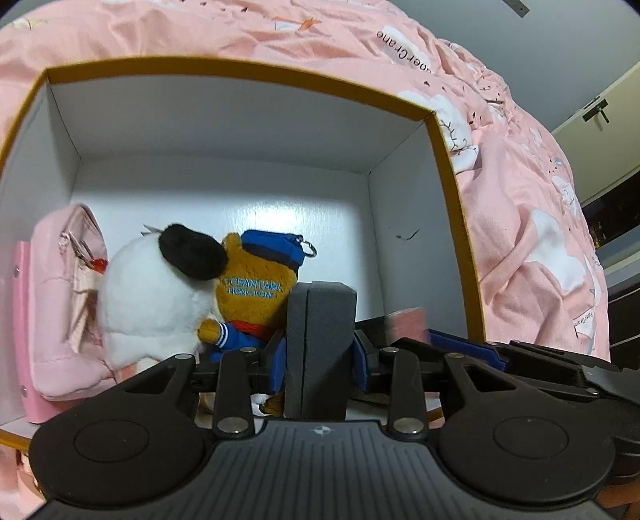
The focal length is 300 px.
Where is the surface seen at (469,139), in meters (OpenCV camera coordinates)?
(0.230, -0.200, 0.394)

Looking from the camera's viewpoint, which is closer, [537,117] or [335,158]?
[335,158]

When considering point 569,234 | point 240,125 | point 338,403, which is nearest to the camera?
point 338,403

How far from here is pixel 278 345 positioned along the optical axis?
122 millimetres

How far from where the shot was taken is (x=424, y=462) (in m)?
0.048

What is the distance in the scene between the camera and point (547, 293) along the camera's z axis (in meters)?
0.231

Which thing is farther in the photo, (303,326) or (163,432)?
(303,326)

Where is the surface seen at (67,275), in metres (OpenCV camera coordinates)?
(-0.133, 0.004, 0.114)

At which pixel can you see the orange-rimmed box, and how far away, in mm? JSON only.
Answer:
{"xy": [240, 70], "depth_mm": 158}

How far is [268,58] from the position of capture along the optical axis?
0.946 feet

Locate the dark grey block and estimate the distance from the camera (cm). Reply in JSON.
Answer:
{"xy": [322, 320], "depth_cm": 13.4}

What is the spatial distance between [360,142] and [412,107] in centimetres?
6.1

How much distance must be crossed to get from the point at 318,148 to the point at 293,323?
18.1 cm

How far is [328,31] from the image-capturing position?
0.434 metres

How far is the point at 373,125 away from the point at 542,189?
0.442 meters

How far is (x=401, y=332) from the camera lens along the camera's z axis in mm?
165

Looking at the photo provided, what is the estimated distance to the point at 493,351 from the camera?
0.149 meters

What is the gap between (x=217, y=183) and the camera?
0.246 m

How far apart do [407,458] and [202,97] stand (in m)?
0.226
